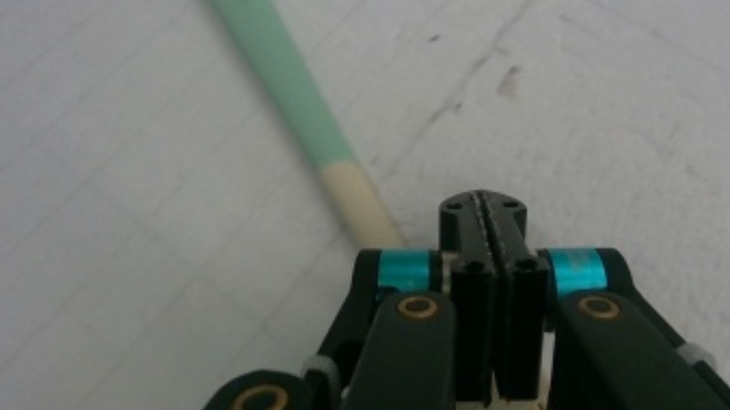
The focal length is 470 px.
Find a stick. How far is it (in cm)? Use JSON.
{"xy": [286, 78], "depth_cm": 12.8}
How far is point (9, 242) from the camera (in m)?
0.11
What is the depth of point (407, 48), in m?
0.13
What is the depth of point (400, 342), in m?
0.06
